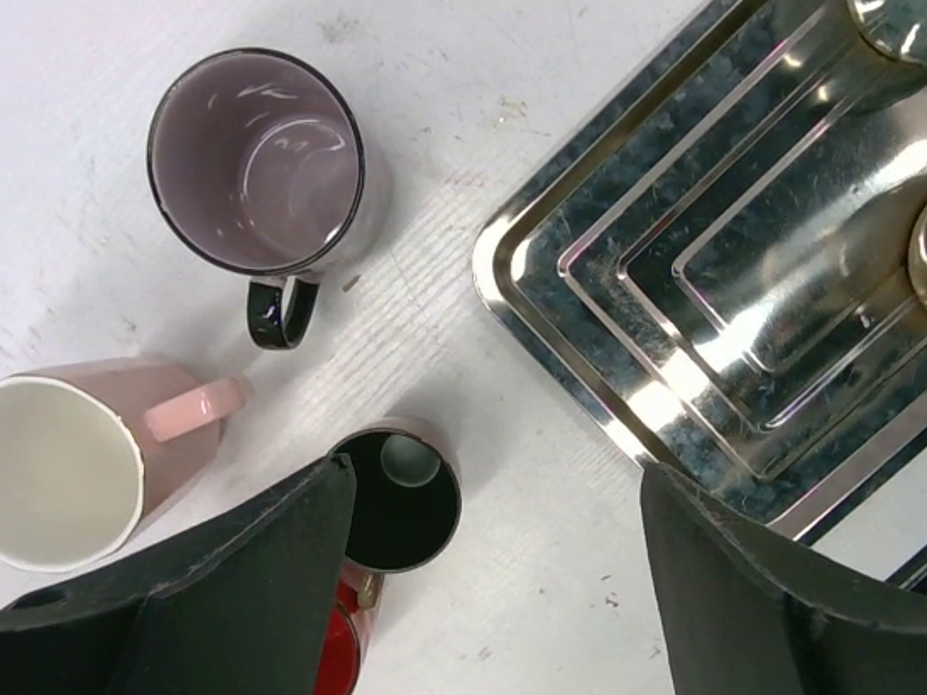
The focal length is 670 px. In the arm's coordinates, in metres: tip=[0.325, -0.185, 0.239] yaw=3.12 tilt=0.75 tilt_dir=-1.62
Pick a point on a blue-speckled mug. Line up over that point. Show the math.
Blue-speckled mug: pixel (916, 22)
Going straight down, the gripper lands at: (505, 373)
Error right in the image ≈ 0.188 m
Error up in the image ≈ 0.167 m
Image right, in the arm's axes = (cos(yaw), sin(yaw)) = (cos(3.12), sin(3.12)) = (-1.000, 0.022)
Image up, in the arm's axes = (-sin(yaw), cos(yaw)) = (-0.022, -1.000)
Move = error right × image right + error up × image up = 0.188 × (-1.000, 0.022) + 0.167 × (-0.022, -1.000) = (-0.192, -0.163) m
New position = tip + move = (0.325, -0.185) + (-0.192, -0.163) = (0.133, -0.348) m
Length of the move = √((-0.192)² + (-0.163)²) = 0.252 m
Lined up to begin with (within 0.02 m)? 0.252 ≥ 0.02, so no
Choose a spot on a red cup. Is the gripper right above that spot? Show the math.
Red cup: pixel (352, 618)
Going straight down, the gripper lands at: (505, 373)
Error right in the image ≈ -0.070 m
Error up in the image ≈ -0.108 m
Image right, in the arm's axes = (cos(yaw), sin(yaw)) = (cos(3.12), sin(3.12)) = (-1.000, 0.022)
Image up, in the arm's axes = (-sin(yaw), cos(yaw)) = (-0.022, -1.000)
Move = error right × image right + error up × image up = -0.070 × (-1.000, 0.022) + (-0.108) × (-0.022, -1.000) = (0.072, 0.106) m
New position = tip + move = (0.325, -0.185) + (0.072, 0.106) = (0.397, -0.079) m
Length of the move = √(0.072² + 0.106²) = 0.128 m
Lined up (within 0.02 m)? 0.128 ≥ 0.02, so no
